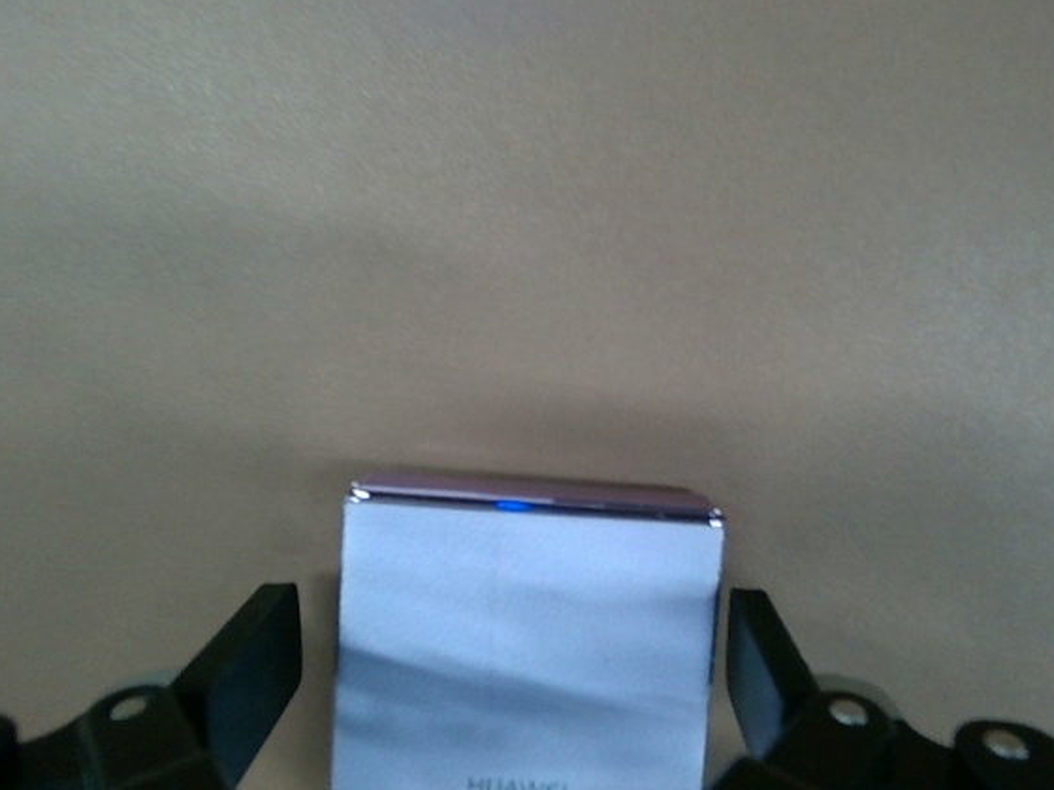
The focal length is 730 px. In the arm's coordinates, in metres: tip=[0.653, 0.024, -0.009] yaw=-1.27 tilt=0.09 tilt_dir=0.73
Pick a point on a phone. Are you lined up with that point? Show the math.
Phone: pixel (520, 638)
Going straight down, the gripper lands at: (521, 606)
Error right in the image ≈ 0.002 m
Error up in the image ≈ 0.002 m
Image right, in the arm's axes = (cos(yaw), sin(yaw)) = (cos(-1.27), sin(-1.27)) = (0.296, -0.955)
Image up, in the arm's axes = (-sin(yaw), cos(yaw)) = (0.955, 0.296)
Move = error right × image right + error up × image up = 0.002 × (0.296, -0.955) + 0.002 × (0.955, 0.296) = (0.003, -0.001) m
Goal = tip + move = (0.653, 0.024) + (0.003, -0.001) = (0.656, 0.023) m
Length of the move = √(0.003² + (-0.001)²) = 0.003 m
Lined up (within 0.02 m)? 0.003 < 0.02, so yes
